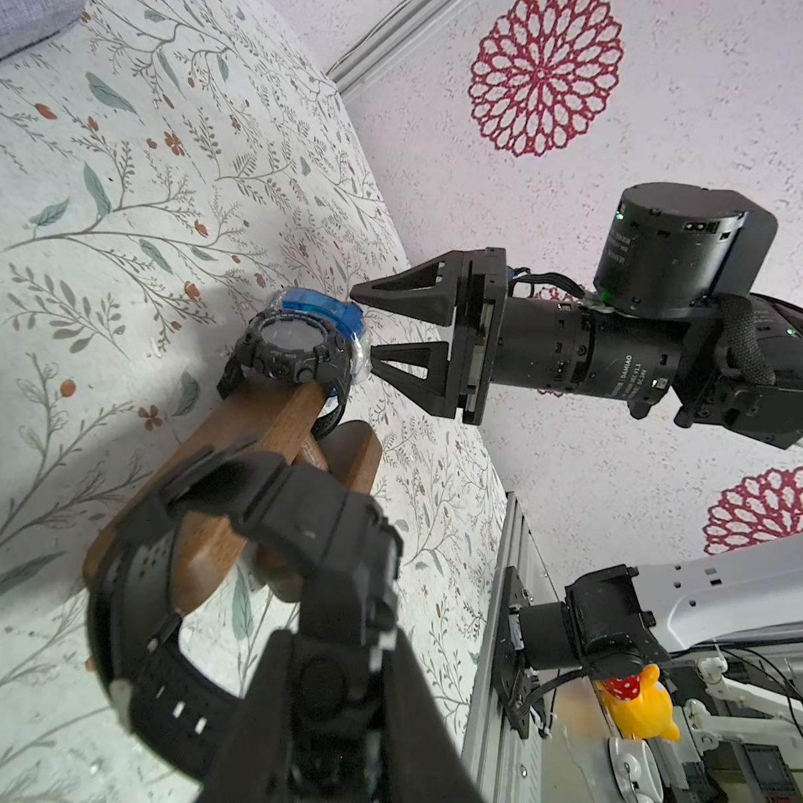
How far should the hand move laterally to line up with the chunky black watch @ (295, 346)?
left 0.026 m

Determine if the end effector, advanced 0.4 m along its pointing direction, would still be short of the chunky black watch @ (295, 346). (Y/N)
N

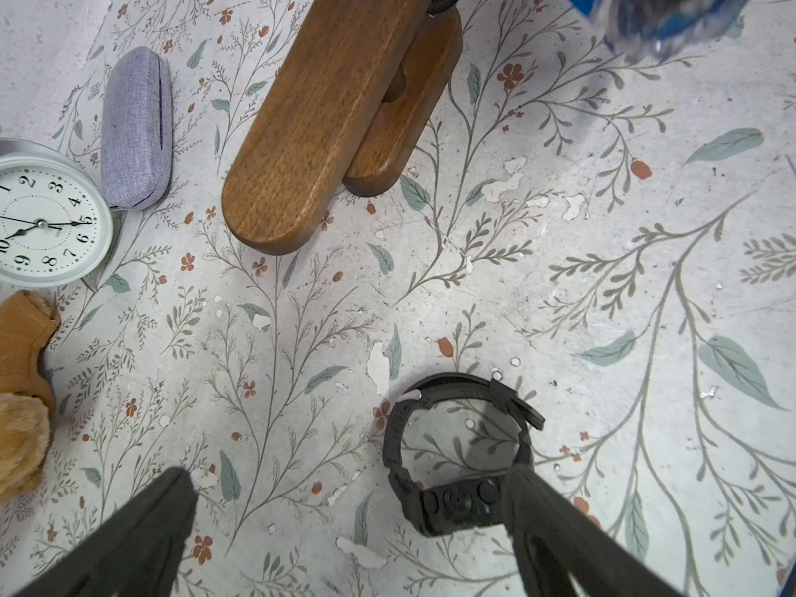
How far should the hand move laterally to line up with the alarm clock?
left 0.262 m

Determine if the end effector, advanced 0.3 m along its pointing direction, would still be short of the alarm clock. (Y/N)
N

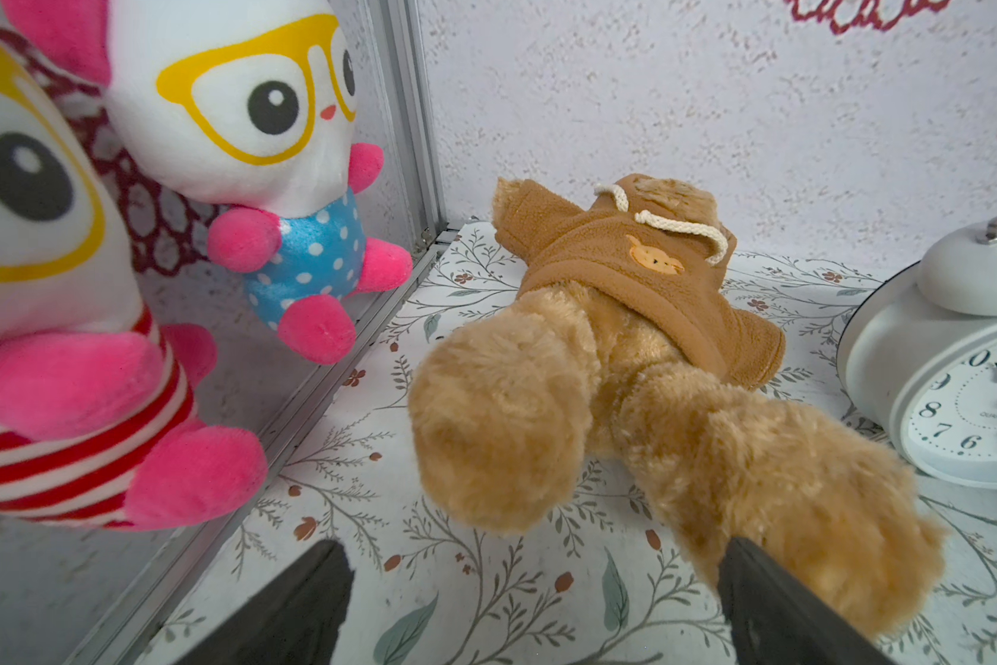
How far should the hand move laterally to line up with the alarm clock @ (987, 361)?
right 0.189 m

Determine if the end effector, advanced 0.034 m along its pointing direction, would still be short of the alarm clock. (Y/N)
Y

